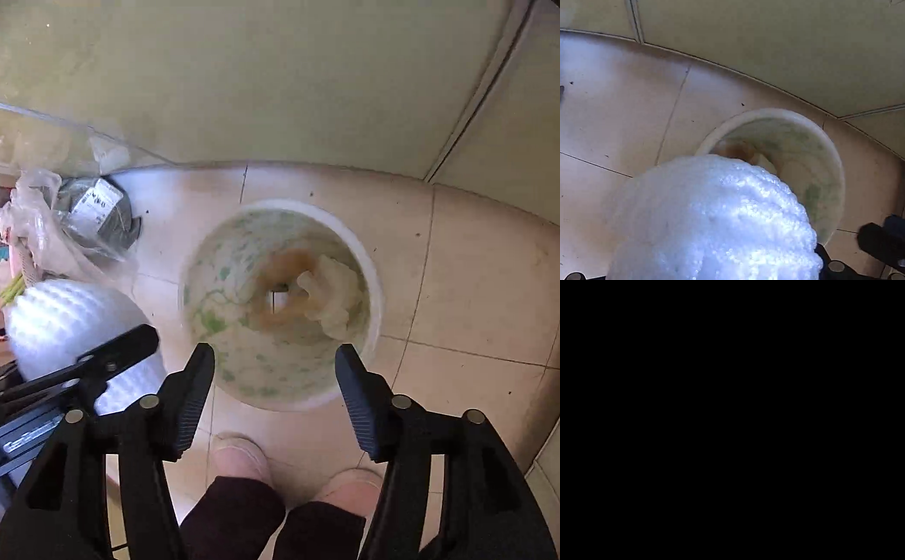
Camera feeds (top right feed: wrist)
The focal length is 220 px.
How much farther into the scene does the point at 632,58 lie than the pale green wall panels at 773,29?
a: 3.9 in
b: 7.3 in
a
How much farther into the scene does the point at 670,54 lie than the white bucket at 838,167?
a: 1.3 in
b: 2.5 in
c: 4.9 in
d: 0.7 in
c
How much farther into the scene does the point at 787,158 lie than the point at 668,207?
a: 14.6 in
b: 8.0 in
b
How much farther into the scene does the point at 713,81 lie than the point at 600,181?
a: 3.6 in
b: 2.3 in
b
What depth does the camera see the point at 875,33 at?
a: 3.3 in
b: 23.4 in
c: 12.1 in
d: 6.3 in
d
